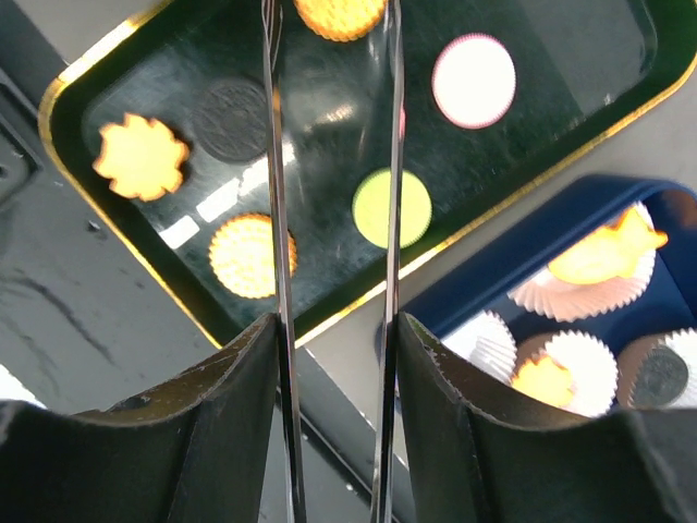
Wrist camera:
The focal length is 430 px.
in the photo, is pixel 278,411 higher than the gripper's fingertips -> No.
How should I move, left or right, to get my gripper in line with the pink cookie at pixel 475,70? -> right
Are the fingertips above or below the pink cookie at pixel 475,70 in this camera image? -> In the camera image, the fingertips are below the pink cookie at pixel 475,70.
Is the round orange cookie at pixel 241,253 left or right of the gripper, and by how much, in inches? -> Roughly 2.2 in left for the round orange cookie at pixel 241,253.
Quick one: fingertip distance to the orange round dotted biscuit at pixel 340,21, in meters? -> Looks like 0.156 m.
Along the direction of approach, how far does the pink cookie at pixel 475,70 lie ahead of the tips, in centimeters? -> 14.5 cm along the approach axis.
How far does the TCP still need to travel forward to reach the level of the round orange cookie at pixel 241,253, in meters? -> Roughly 0.080 m ahead of the tips.
